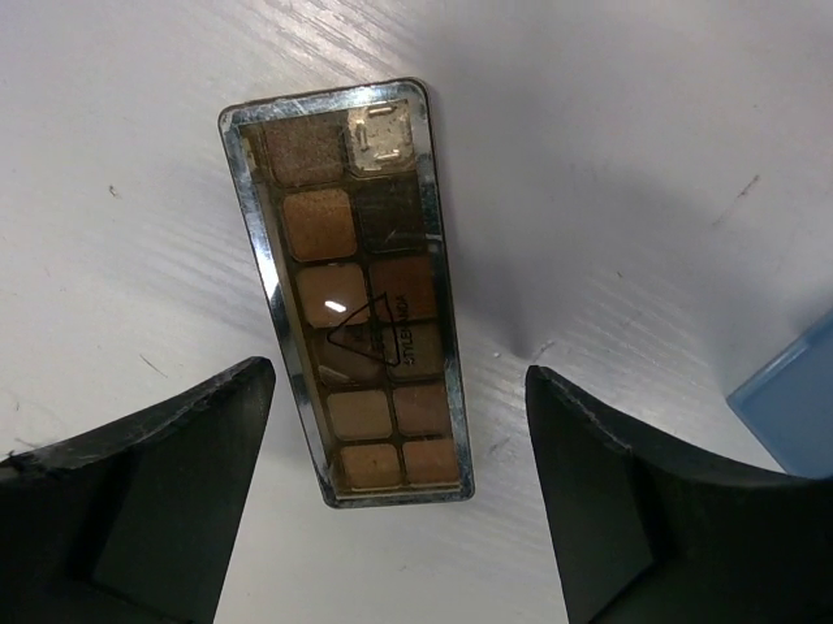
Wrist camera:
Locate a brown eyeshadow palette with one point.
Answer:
<357, 299>
